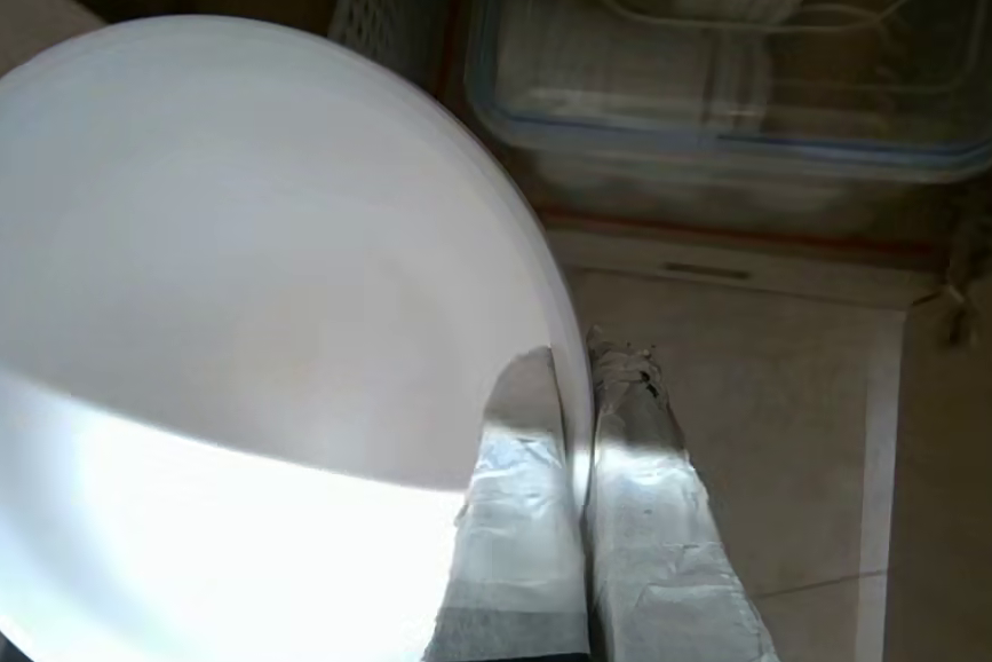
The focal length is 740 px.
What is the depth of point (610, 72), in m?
0.426
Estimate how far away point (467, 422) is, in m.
0.152
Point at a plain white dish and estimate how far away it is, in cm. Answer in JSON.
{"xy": [222, 280], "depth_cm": 15.4}
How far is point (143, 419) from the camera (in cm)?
15.3
